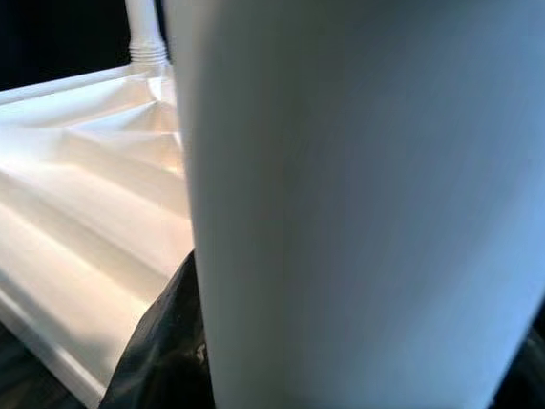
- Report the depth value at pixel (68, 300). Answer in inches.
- around 6.7 inches
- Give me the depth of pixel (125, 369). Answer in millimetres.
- around 61 millimetres
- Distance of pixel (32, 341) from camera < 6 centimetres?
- no
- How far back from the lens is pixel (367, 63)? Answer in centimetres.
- around 4.2 centimetres
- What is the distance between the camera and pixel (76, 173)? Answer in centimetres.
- around 27.1 centimetres
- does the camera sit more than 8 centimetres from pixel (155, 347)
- no
